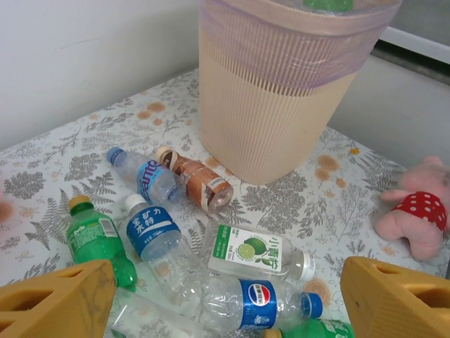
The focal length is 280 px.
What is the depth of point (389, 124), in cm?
70.6
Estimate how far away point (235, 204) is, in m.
0.479
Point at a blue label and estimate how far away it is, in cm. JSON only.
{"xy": [258, 292], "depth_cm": 32.1}
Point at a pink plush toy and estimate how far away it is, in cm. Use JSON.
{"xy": [419, 220], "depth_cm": 42.2}
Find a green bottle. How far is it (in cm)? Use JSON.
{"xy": [313, 327], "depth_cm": 31.2}
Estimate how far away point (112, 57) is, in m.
0.626
